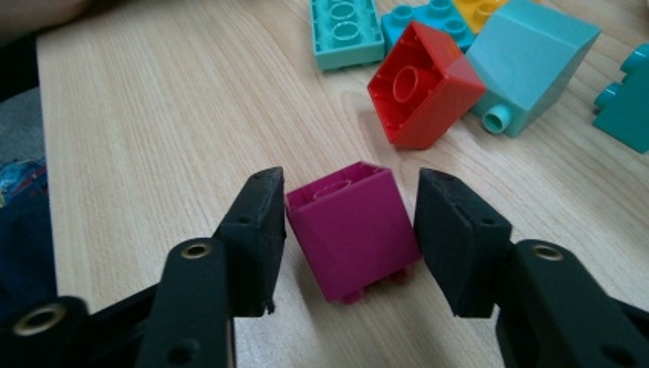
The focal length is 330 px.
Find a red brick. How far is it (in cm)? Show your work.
Position in the image: (423, 86)
Opposite edges: (381, 122), (458, 48)
Size in the image = sqrt((458 - 381)^2 + (122 - 48)^2) = 107 px
True size: about 3.7 cm
Depth = focal length * true size / size in the image = 330 * 3.7 / 107 = 11.4 cm
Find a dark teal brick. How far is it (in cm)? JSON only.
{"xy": [626, 98], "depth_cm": 10.9}
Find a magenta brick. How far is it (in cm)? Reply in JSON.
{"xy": [352, 230], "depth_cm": 8.4}
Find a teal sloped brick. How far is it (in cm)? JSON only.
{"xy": [528, 65], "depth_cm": 11.2}
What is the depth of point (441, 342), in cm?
9.6
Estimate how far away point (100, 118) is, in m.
0.171
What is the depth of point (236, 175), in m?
0.138
